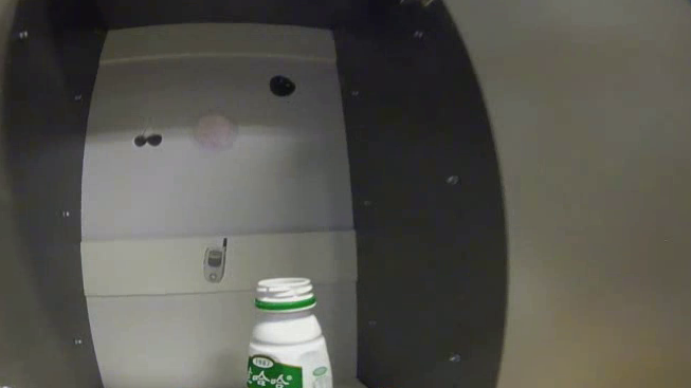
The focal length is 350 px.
how far away is the spot at pixel [216, 376] from the camera in this shot
[A] 1.899 metres [B] 1.075 metres [C] 0.608 metres [D] 0.344 metres
D
Distance from camera: which is greater, the spot at pixel [62, 261] or the spot at pixel [214, 177]?
[A] the spot at pixel [214, 177] [B] the spot at pixel [62, 261]
A
Let me check the distance from the spot at pixel [380, 154] to the spot at pixel [214, 177].
[A] 0.119 metres [B] 0.043 metres [C] 0.200 metres [D] 0.071 metres
C
Calculate the distance from the spot at pixel [194, 295] to the spot at pixel [216, 376].
[A] 0.192 metres [B] 0.128 metres
B
Range to the spot at pixel [380, 154]?
[A] 0.377 metres [B] 0.253 metres
A
Can you tell how far the spot at pixel [237, 335] is from the camera?
[A] 0.210 metres [B] 0.366 metres [C] 0.120 metres [D] 0.639 metres
B
What depth would a depth sensor at the camera report for the spot at pixel [385, 290]?
[A] 1.070 metres [B] 0.209 metres [C] 0.621 metres [D] 0.361 metres
D
From this vantage point, how far off is the spot at pixel [194, 295]?
[A] 0.353 metres [B] 0.079 metres [C] 0.167 metres
A
